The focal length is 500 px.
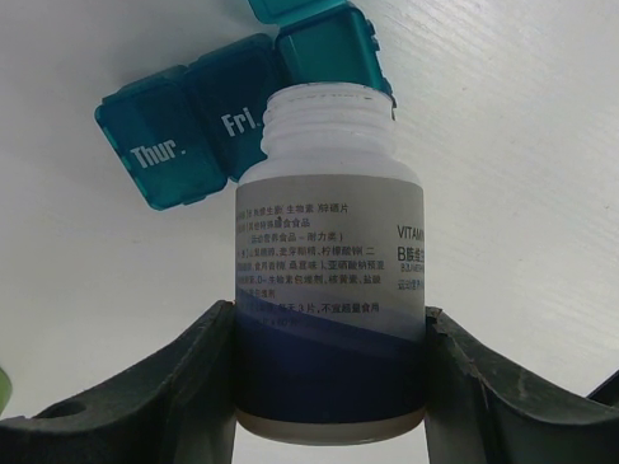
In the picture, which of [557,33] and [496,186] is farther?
[496,186]

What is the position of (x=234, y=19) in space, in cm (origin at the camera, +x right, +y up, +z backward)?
(-2.3, 6.7, -16.2)

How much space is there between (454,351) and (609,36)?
0.434 feet

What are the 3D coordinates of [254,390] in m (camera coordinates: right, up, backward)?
(-0.013, -0.037, -0.116)

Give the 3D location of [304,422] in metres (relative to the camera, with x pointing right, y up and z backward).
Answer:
(-0.001, -0.042, -0.108)

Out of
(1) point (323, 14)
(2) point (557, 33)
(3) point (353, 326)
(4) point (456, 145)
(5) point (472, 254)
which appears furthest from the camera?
(5) point (472, 254)

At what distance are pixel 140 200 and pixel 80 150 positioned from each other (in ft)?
0.087

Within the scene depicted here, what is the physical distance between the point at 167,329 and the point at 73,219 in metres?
0.065

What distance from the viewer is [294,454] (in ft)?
0.935

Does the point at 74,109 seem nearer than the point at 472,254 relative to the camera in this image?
Yes

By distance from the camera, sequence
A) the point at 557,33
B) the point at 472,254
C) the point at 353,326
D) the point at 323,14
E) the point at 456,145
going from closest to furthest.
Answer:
the point at 353,326 < the point at 323,14 < the point at 557,33 < the point at 456,145 < the point at 472,254

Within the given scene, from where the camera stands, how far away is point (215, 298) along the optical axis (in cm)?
22.2

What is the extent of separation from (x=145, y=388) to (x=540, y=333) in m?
0.210

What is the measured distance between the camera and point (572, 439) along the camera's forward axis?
0.047 m

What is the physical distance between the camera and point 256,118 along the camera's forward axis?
15.6 centimetres

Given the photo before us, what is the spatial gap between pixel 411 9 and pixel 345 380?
0.118 m

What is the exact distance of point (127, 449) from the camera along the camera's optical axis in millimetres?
64

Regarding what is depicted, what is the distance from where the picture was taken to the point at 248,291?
0.395 ft

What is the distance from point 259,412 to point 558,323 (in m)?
0.179

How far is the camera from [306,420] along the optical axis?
0.354 feet

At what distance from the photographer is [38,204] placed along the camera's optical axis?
196 mm

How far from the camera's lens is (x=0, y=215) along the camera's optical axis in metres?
0.198

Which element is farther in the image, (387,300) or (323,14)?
(323,14)
